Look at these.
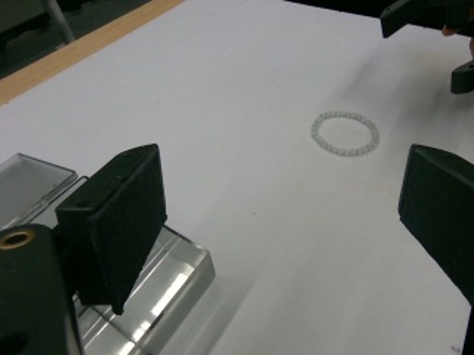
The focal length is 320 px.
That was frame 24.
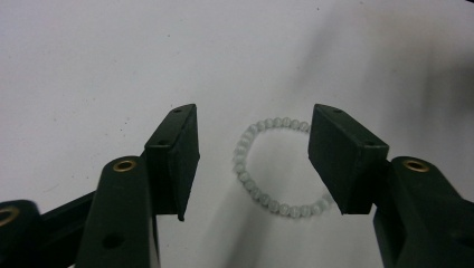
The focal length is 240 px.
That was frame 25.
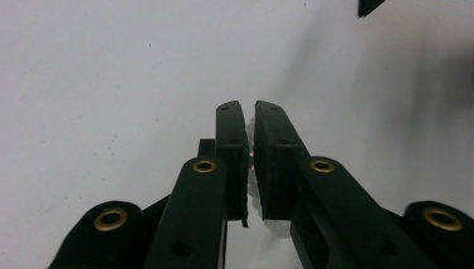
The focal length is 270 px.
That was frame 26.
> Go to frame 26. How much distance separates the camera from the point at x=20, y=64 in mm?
208 mm
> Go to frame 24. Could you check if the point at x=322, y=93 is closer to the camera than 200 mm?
no
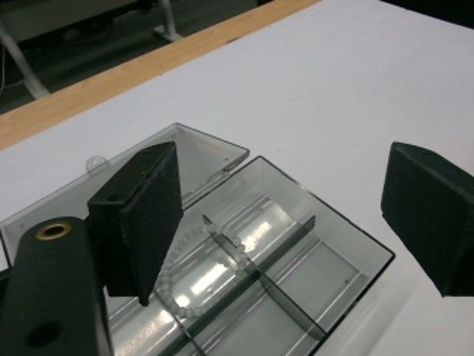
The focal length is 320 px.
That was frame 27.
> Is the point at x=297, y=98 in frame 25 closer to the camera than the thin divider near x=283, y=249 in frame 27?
yes
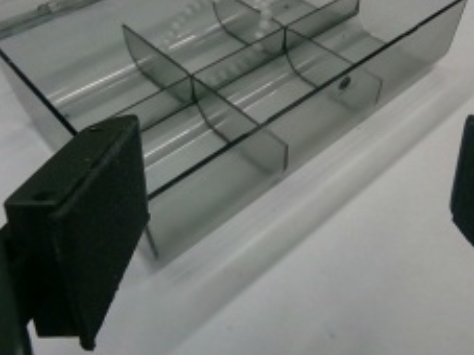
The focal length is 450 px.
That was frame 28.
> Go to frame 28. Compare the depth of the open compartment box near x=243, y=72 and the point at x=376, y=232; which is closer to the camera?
the point at x=376, y=232
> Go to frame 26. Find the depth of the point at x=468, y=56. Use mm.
216 mm
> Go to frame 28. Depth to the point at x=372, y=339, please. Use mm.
149 mm
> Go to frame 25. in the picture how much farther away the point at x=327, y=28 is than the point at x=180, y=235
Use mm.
93 mm
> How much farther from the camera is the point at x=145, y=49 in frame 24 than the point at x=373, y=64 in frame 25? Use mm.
266 mm
